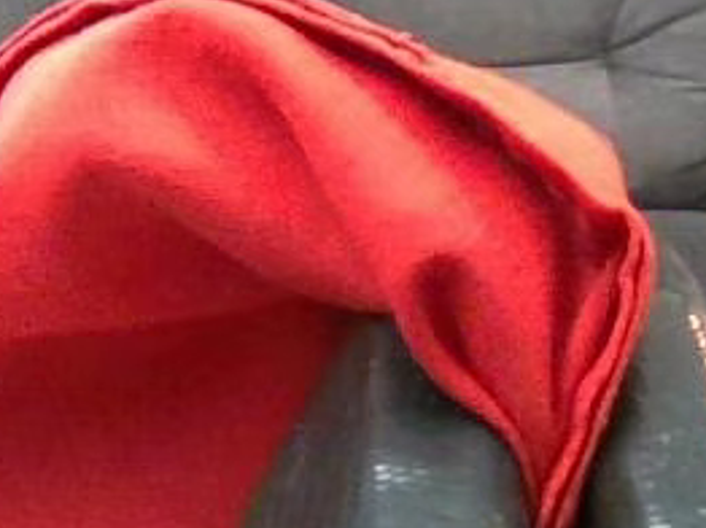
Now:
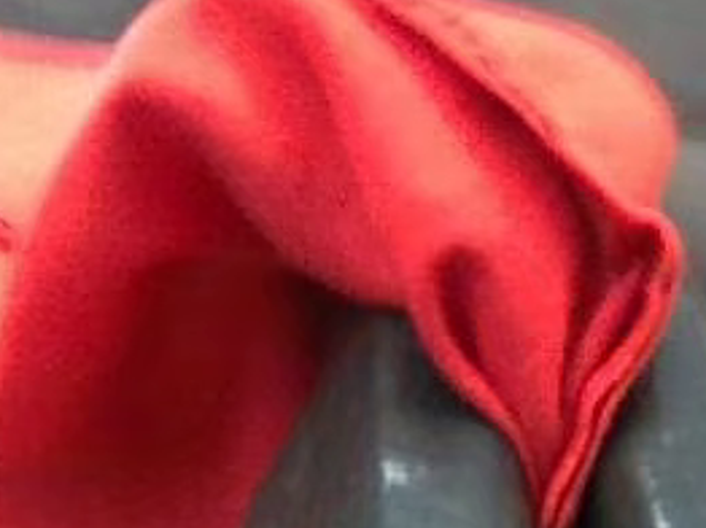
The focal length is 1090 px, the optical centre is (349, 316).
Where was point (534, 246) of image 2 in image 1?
moved
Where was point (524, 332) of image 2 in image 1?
moved
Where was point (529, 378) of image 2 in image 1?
moved
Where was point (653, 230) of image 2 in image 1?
on the gripper
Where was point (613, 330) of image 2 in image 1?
on the gripper
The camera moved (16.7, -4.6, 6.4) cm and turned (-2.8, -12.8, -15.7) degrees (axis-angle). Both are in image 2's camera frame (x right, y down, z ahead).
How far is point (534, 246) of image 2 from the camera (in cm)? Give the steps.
Match in image 1: it moved, so can't triangulate
Estimated depth ≈ 6.0 cm
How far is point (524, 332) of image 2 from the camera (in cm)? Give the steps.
Match in image 1: it moved, so can't triangulate
Estimated depth ≈ 5.9 cm
